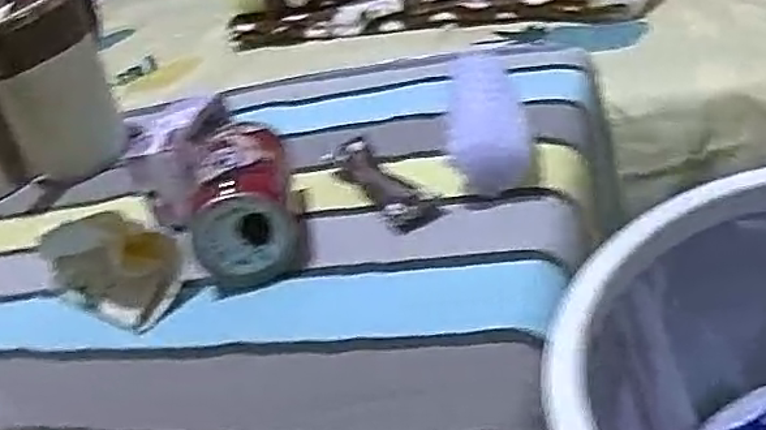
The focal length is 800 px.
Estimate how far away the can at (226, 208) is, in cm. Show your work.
True size ≈ 4.7 cm
Opposite edges: (189, 217), (291, 194)
Size in pixels = √((291 - 189)² + (217 - 194)²) = 105 px
Distance = focal length × true size / size in pixels = 800 × 4.7 / 105 = 35.8 cm
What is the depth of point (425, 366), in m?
0.294
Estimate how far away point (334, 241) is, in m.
0.381
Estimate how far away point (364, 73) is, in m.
0.560
